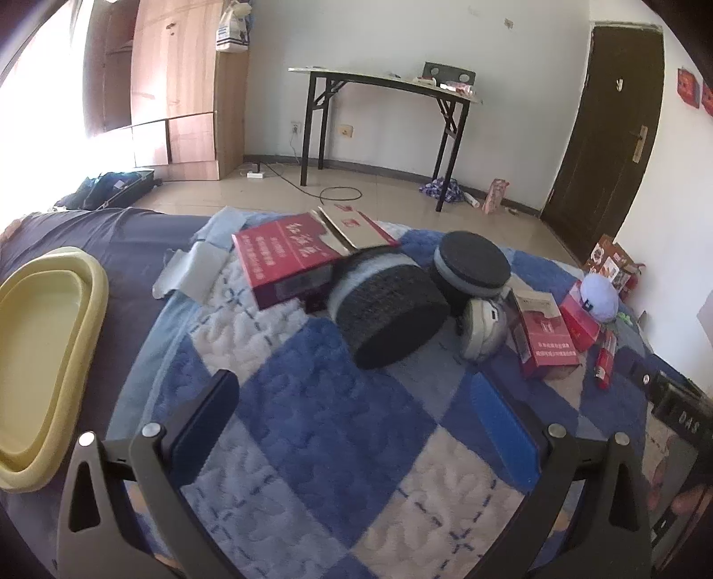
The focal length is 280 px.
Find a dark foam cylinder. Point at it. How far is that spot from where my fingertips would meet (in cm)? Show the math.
Where the fingertips would meet: pixel (352, 364), depth ≈ 13.1 cm
Dark foam cylinder: pixel (387, 308), depth ≈ 13.8 cm
Forward = object depth - fingertip depth = 13.8 - 13.1 = 0.7 cm
Right of the fingertips ≈ 1.8 cm
Down from the fingertips ≈ -2.7 cm
Straight-line distance = √(forward² + right² + down²) = √(0.7² + 1.8² + (-2.7)²) = 3.3 cm
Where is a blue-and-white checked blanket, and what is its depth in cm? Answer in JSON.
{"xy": [342, 471], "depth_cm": 13.4}
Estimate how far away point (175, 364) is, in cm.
16.3
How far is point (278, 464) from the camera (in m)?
0.132
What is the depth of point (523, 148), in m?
1.553
